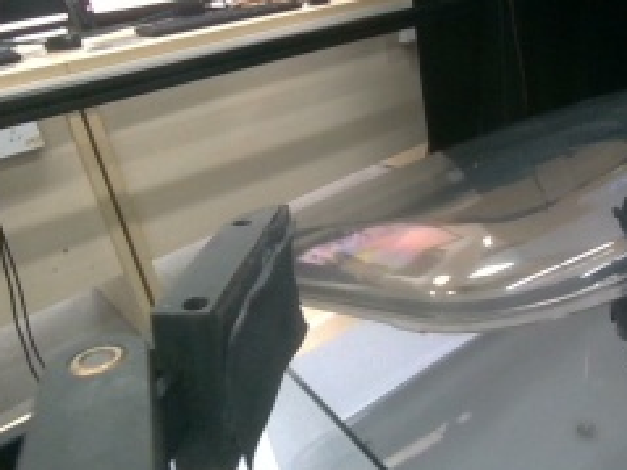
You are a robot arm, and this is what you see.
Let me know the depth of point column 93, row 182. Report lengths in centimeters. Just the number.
133.1

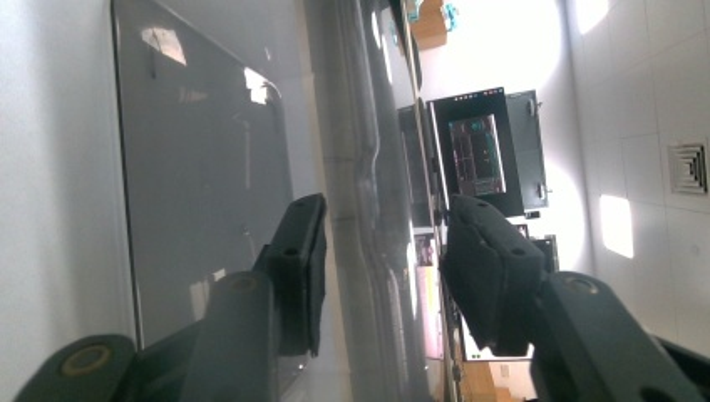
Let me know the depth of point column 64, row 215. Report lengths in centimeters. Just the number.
11.9

